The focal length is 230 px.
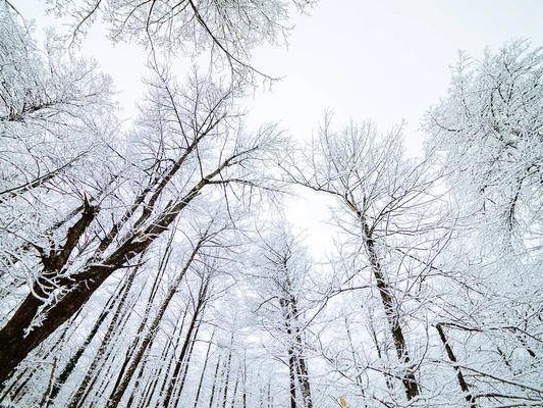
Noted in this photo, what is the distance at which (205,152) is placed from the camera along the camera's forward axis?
5300 mm

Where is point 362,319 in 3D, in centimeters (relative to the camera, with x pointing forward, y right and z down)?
(256, 101, 130)

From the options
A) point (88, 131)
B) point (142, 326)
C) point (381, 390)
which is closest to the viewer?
point (381, 390)

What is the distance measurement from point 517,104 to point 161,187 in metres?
5.29

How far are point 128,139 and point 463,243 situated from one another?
6073mm

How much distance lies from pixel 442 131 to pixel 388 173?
7.35 ft

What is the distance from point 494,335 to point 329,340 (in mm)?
1552

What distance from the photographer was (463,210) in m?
2.89

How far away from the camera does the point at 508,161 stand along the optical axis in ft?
8.86

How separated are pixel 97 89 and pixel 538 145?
9663 mm

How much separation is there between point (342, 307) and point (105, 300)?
33.9ft

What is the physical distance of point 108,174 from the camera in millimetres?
3638

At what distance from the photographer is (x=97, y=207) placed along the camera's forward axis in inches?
122

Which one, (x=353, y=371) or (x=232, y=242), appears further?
(x=232, y=242)

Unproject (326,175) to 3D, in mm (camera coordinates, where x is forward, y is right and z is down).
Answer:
(3781, 906, -465)

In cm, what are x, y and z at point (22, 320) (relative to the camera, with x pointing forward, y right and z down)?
(229, -258, 121)

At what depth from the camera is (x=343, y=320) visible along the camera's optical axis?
253cm

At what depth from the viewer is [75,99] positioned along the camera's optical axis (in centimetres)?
619

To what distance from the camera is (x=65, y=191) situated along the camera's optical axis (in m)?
3.16

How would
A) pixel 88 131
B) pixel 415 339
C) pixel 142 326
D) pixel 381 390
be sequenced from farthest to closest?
pixel 142 326 → pixel 88 131 → pixel 415 339 → pixel 381 390

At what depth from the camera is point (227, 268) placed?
8664 mm

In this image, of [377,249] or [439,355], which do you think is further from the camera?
[377,249]

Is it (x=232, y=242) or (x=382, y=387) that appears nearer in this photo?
(x=382, y=387)
